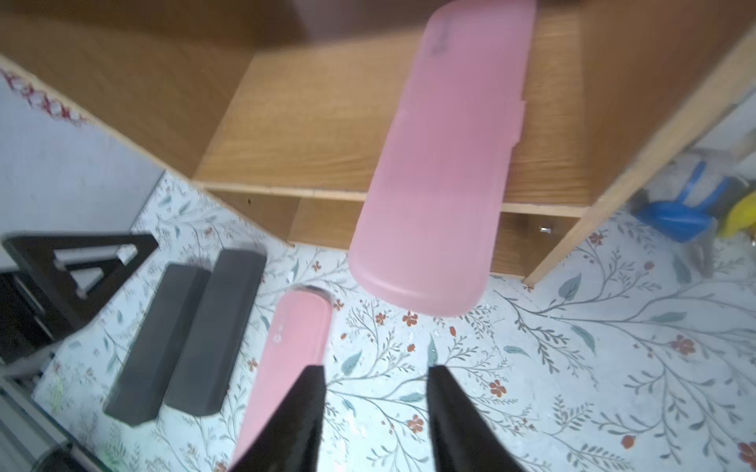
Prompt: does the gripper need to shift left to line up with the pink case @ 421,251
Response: no

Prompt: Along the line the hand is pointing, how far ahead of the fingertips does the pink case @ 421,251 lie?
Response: The pink case @ 421,251: 0.056 m.

